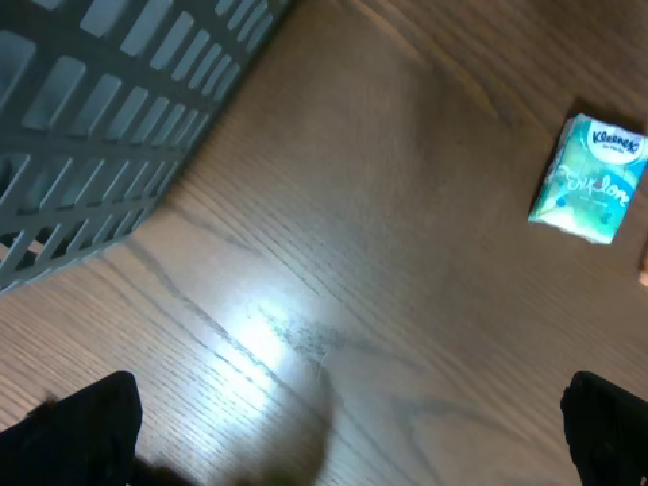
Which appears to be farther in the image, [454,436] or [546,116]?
[454,436]

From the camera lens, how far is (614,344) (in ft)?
1.019

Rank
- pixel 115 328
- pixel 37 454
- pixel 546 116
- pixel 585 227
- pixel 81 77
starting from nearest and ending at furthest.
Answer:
1. pixel 37 454
2. pixel 81 77
3. pixel 585 227
4. pixel 546 116
5. pixel 115 328

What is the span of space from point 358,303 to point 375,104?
0.146m

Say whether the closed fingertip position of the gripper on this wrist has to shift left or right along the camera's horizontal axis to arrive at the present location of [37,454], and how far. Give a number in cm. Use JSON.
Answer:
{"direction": "left", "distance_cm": 4.8}

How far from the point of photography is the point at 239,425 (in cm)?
35.2

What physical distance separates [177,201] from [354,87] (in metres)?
0.158

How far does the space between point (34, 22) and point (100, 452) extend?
11.3cm

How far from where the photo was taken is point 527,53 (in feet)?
0.980

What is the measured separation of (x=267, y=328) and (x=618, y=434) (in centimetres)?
28.6

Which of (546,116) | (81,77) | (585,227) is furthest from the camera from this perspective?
(546,116)

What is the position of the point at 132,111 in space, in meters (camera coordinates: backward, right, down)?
(-0.204, -0.087, -0.060)

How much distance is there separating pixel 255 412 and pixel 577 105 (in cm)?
33.1

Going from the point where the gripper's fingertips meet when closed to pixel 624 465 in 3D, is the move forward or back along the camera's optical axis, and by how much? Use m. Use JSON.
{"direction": "back", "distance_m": 0.021}

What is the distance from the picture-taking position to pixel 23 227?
7.29 inches

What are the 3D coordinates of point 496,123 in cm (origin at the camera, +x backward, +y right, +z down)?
(-30.6, 12.3, -8.5)

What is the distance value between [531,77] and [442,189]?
0.099 meters

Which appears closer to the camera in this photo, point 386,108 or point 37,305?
point 386,108

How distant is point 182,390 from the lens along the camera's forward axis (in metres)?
0.355

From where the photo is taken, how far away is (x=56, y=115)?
15.6 centimetres

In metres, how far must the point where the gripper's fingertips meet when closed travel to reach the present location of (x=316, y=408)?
0.266

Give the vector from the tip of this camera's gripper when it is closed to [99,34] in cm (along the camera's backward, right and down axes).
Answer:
(-5.4, -7.9, -10.4)

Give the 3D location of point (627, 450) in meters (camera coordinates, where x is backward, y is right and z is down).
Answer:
(-0.072, 0.052, 0.036)

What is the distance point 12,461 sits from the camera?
0.064 meters

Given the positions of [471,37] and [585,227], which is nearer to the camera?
[585,227]

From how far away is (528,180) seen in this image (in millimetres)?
307

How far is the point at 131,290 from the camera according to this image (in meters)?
0.352
